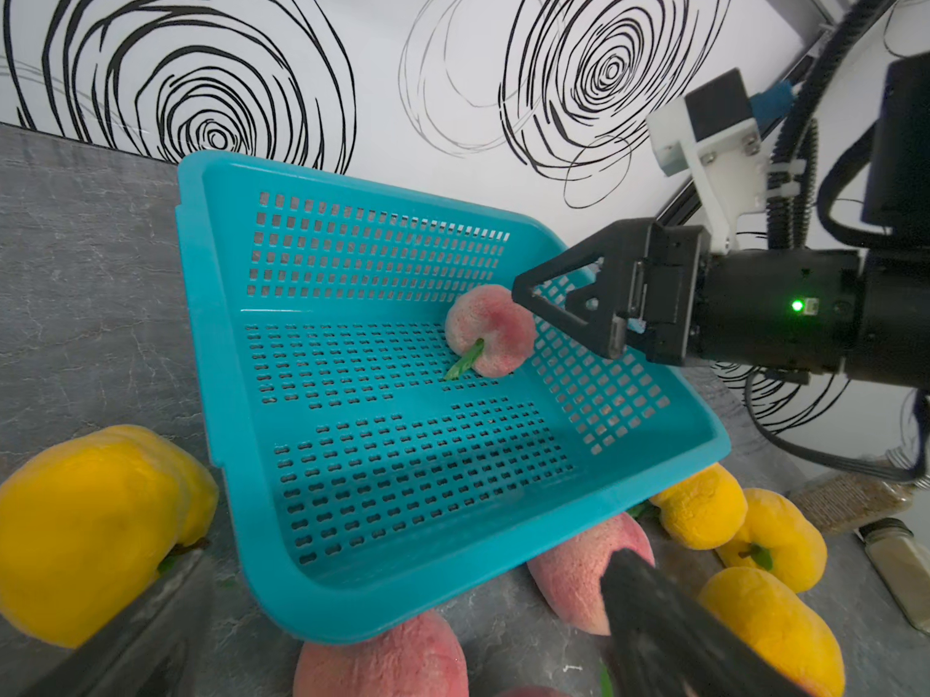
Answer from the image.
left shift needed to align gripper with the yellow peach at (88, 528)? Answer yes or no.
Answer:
yes
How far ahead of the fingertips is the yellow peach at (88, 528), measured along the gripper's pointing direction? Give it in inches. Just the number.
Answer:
1.4
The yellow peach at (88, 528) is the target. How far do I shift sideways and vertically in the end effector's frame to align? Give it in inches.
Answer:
4.3 to the left, then 1.2 down
